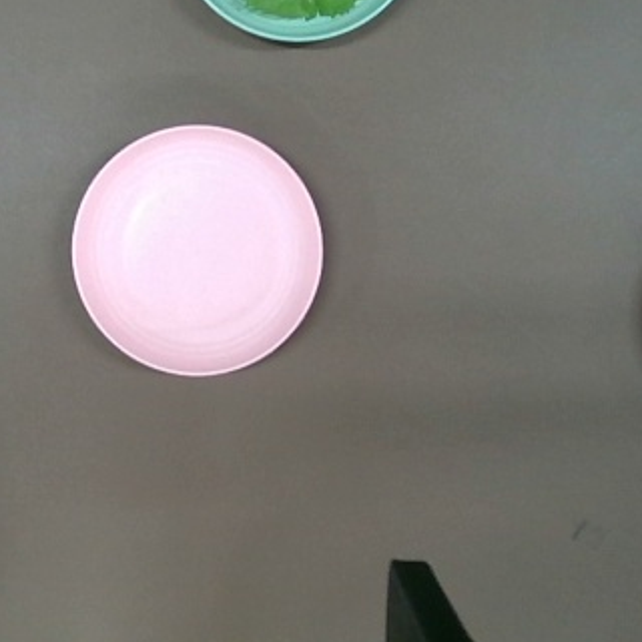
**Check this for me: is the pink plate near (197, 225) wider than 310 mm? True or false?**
false

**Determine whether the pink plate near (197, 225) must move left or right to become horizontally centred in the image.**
right

